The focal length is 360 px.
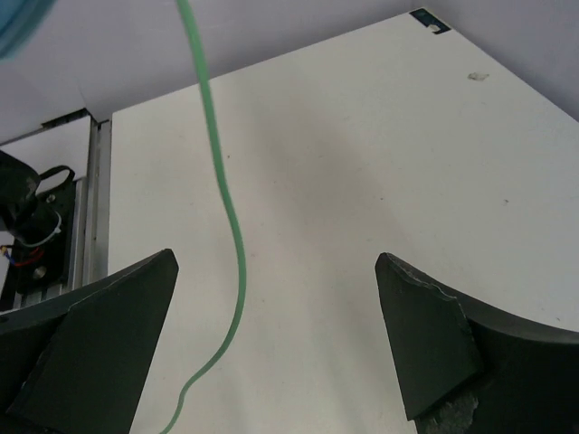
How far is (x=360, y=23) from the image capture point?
774 millimetres

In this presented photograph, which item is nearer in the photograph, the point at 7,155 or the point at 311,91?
the point at 7,155

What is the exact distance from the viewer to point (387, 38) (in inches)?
27.69

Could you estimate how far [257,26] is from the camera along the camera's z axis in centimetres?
71.6

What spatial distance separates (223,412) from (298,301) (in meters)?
0.141

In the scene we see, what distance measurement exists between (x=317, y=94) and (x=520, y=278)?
0.437 m

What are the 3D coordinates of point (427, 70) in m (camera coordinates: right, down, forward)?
(0.244, -0.270, 0.622)

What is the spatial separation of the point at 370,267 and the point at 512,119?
325 mm

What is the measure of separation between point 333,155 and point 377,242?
16.7cm

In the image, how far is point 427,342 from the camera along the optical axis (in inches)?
3.84

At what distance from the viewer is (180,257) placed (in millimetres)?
484

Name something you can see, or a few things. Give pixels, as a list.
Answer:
- cable (227, 208)

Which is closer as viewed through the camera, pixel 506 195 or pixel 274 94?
pixel 506 195

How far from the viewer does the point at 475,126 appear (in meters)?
0.525

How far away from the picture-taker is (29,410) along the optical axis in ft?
0.230

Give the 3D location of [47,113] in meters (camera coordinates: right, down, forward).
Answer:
(-0.498, -0.224, 0.720)

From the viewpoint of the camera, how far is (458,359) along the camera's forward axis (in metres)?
0.080

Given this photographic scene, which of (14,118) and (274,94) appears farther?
(14,118)
